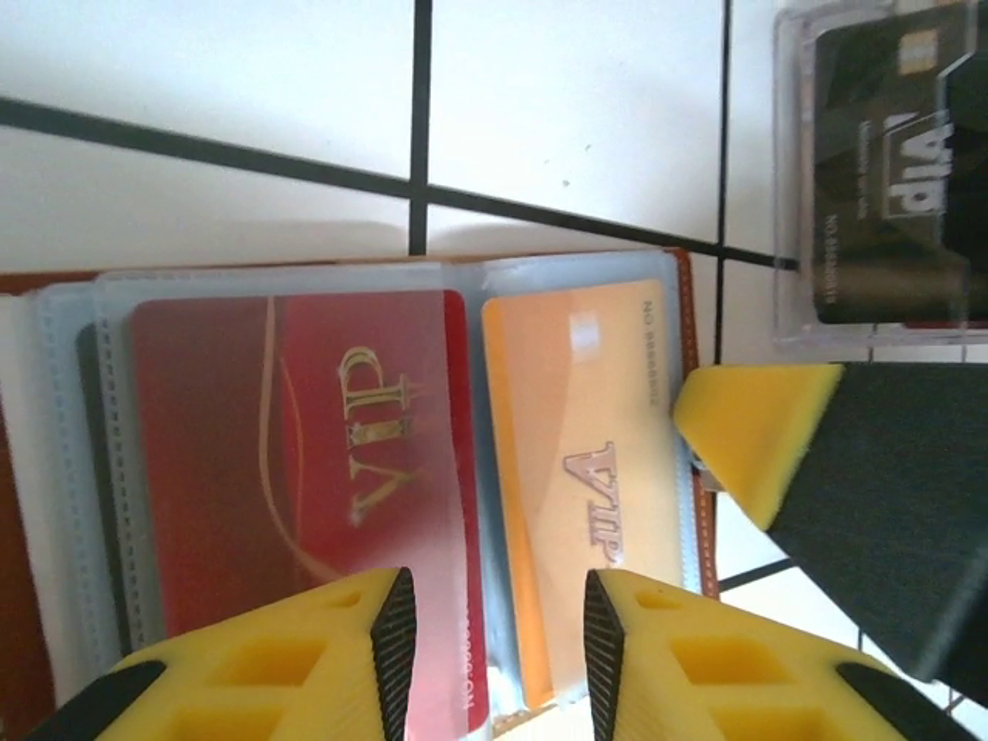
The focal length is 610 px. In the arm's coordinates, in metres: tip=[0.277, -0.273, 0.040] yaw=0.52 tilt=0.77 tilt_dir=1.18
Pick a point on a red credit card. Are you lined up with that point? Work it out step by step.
Red credit card: at (295, 494)
Going straight down, the gripper lands at: (431, 561)
Gap right in the picture: about -0.025 m
Gap up in the picture: about 0.015 m
Picture right, in the arm's axes = (cos(yaw), sin(yaw)) = (cos(0.52), sin(0.52)) = (0.868, 0.497)
Picture up, in the arm's axes = (-sin(yaw), cos(yaw)) = (-0.497, 0.868)
Move = gap right * picture right + gap up * picture up = -0.025 * (0.868, 0.497) + 0.015 * (-0.497, 0.868) = (-0.029, 0.001) m
Goal = tip + move = (0.277, -0.273) + (-0.029, 0.001) = (0.248, -0.272) m
Length of the move = sqrt((-0.029)^2 + 0.001^2) = 0.029 m
Lined up (within 0.02 m)? 0.029 >= 0.02, so no
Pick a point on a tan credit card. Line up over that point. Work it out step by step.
Tan credit card: at (588, 494)
Going straight down, the gripper lands at: (431, 561)
Gap right in the picture: about 0.039 m
Gap up in the picture: about 0.008 m
Picture right, in the arm's axes = (cos(yaw), sin(yaw)) = (cos(0.52), sin(0.52)) = (0.868, 0.497)
Picture up, in the arm's axes = (-sin(yaw), cos(yaw)) = (-0.497, 0.868)
Move = gap right * picture right + gap up * picture up = 0.039 * (0.868, 0.497) + 0.008 * (-0.497, 0.868) = (0.030, 0.026) m
Goal = tip + move = (0.277, -0.273) + (0.030, 0.026) = (0.307, -0.247) m
Length of the move = sqrt(0.030^2 + 0.026^2) = 0.040 m
Lined up to begin with (within 0.02 m)? 0.040 >= 0.02, so no
